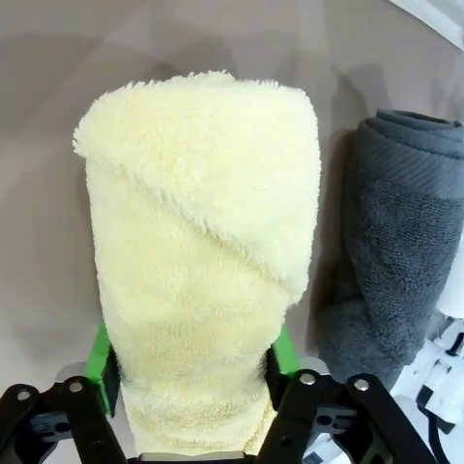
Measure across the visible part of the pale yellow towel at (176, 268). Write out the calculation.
Actual size ~ 6.8 cm
Endpoints: (98, 278), (310, 253)
Size in pixels = sqrt((310 - 98)**2 + (278 - 253)**2) = 213 px
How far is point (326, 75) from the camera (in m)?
0.18
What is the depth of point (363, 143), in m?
0.18
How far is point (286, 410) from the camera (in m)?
0.09
